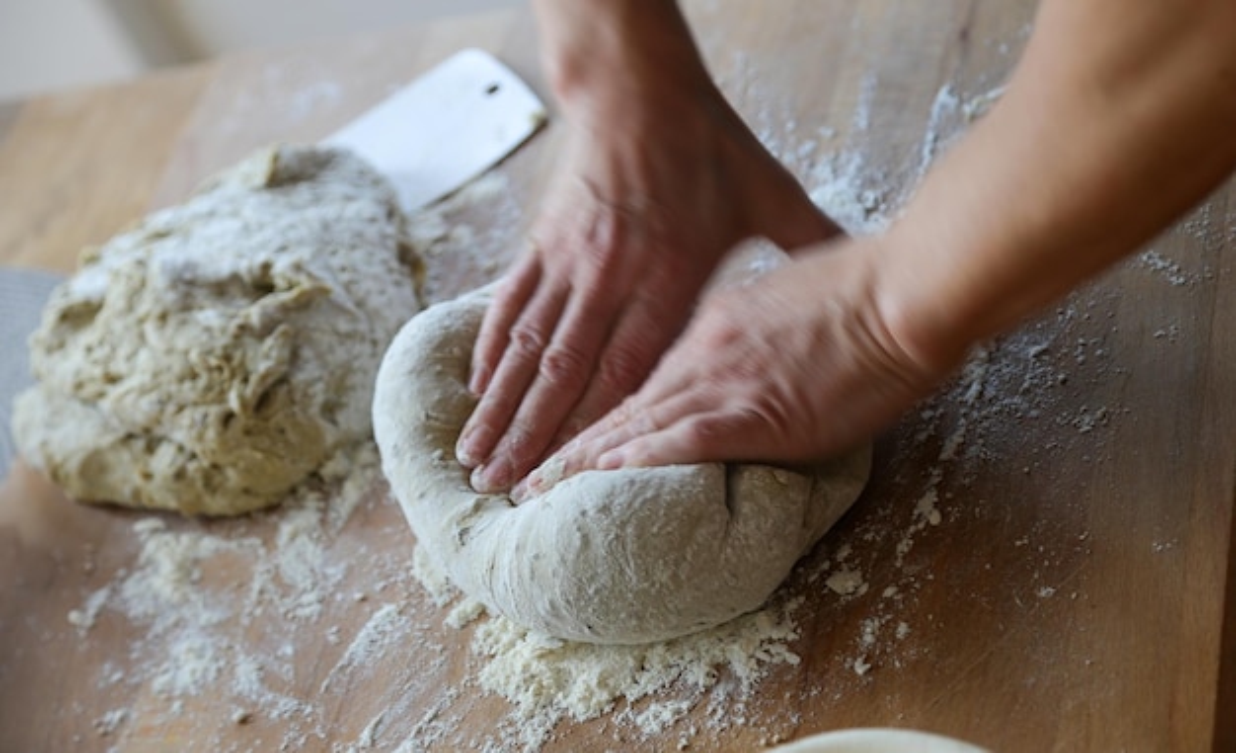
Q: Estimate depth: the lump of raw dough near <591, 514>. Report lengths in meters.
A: 0.894
